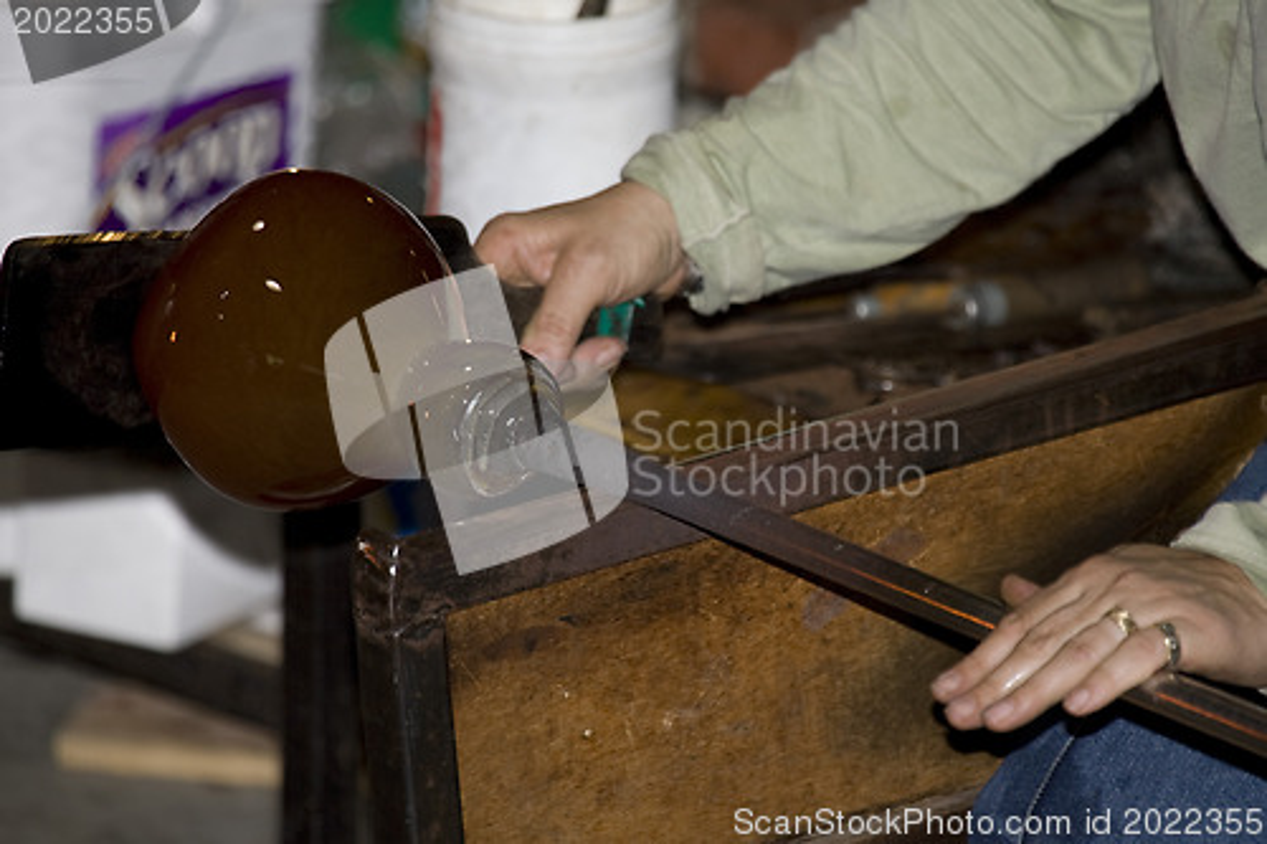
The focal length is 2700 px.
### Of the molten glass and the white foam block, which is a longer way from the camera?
the white foam block

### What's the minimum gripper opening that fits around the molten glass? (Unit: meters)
0.15 m

